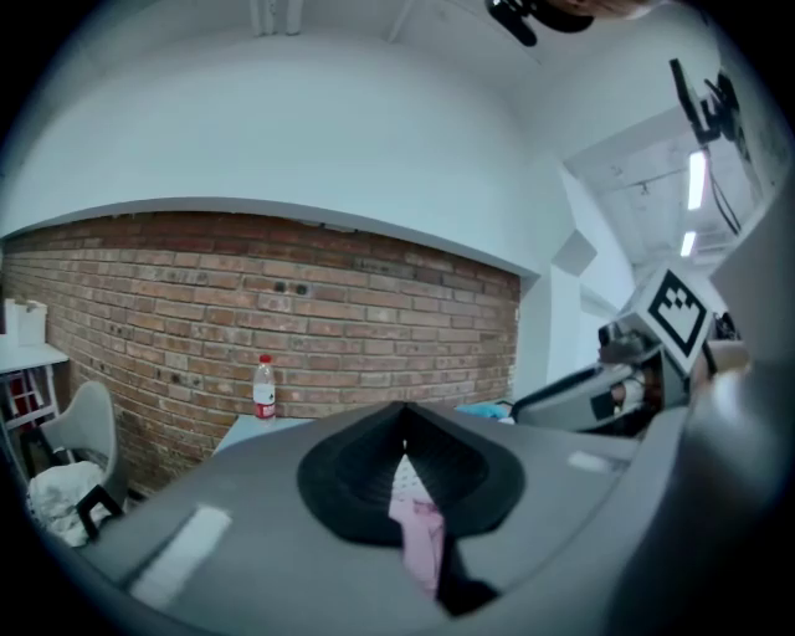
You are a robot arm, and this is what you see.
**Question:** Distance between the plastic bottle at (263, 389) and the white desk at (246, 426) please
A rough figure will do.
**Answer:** About 0.15 meters.

